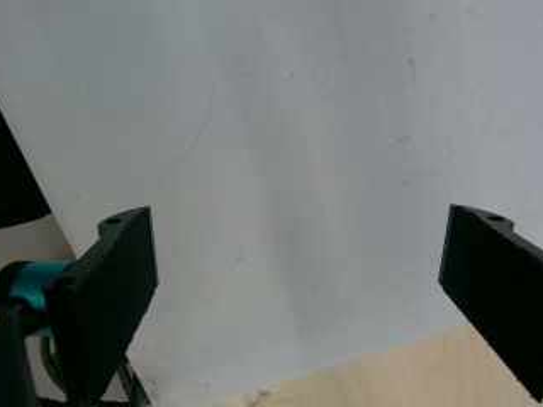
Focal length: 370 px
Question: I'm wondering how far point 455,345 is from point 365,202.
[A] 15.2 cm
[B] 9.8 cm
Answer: A

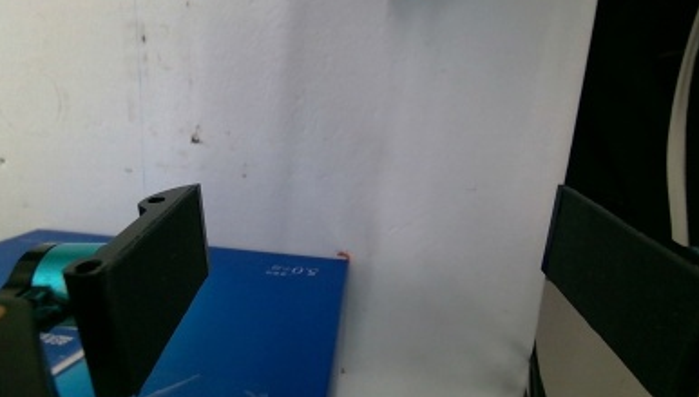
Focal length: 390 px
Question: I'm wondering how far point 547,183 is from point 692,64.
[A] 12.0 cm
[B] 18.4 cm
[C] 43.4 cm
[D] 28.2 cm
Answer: B

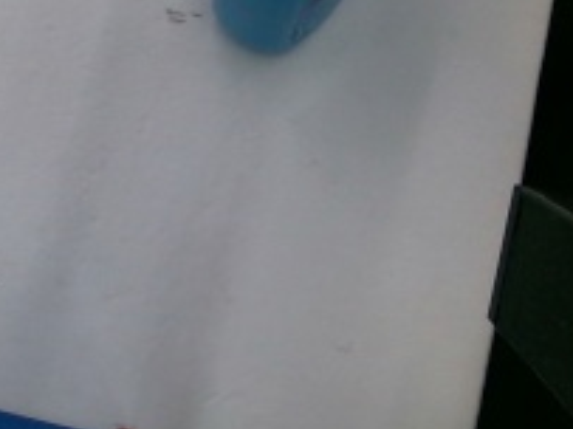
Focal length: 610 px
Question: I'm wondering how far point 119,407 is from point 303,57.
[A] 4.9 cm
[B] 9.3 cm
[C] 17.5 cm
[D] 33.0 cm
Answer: C

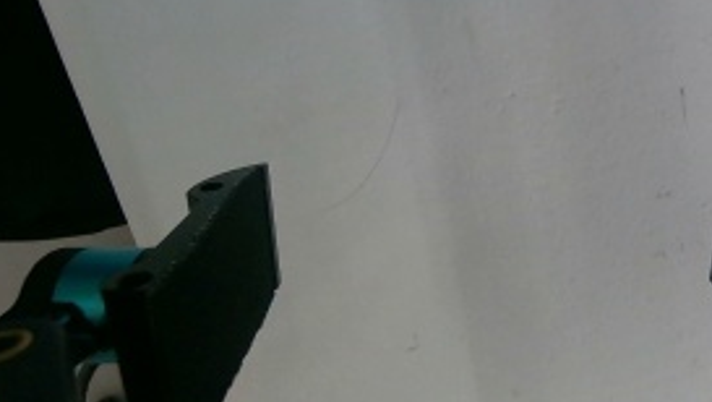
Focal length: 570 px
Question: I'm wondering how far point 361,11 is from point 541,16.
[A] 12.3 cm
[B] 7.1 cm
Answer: B

